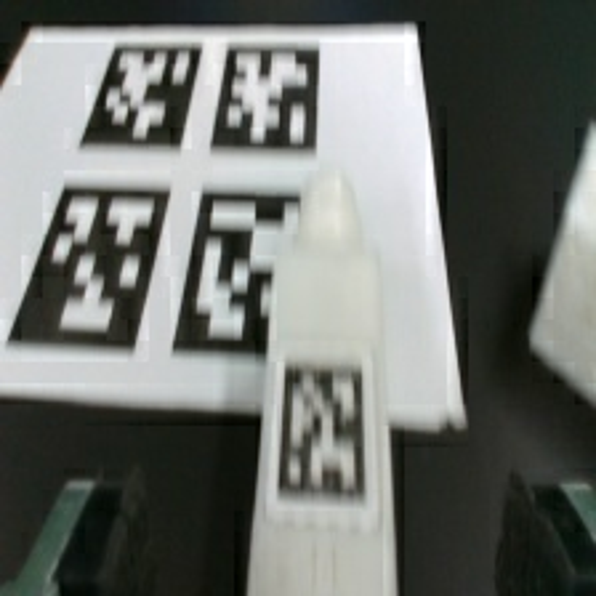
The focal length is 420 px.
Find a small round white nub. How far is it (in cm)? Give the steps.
Location: (331, 216)
Endpoints: (301, 210), (355, 210)
Size in pixels = 355 - 301 = 54 px
Physical size ≈ 1.8 cm
Distance = focal length × physical size / size in pixels = 420 × 1.8 / 54 = 14.0 cm
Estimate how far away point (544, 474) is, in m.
0.125
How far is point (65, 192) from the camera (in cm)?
18.1
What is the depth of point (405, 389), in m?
0.137
